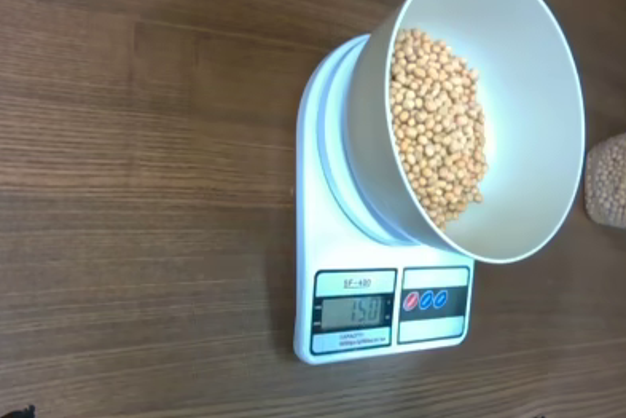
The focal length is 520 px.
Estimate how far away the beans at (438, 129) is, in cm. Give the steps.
True size ≈ 12.3 cm
Opposite edges: (430, 36), (447, 224)
Size in pixels = sqrt((447 - 430)^2 + (224 - 36)^2) = 189 px
Depth = focal length * true size / size in pixels = 520 * 12.3 / 189 = 33.8 cm
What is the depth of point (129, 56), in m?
0.287
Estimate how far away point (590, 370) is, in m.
0.508
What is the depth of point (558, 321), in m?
0.481
